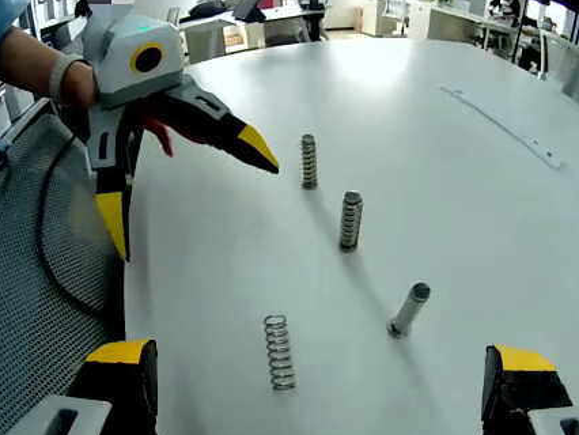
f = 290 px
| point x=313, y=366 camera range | 0.18 m |
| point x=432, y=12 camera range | 2.58 m |
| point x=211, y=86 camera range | 0.55 m |
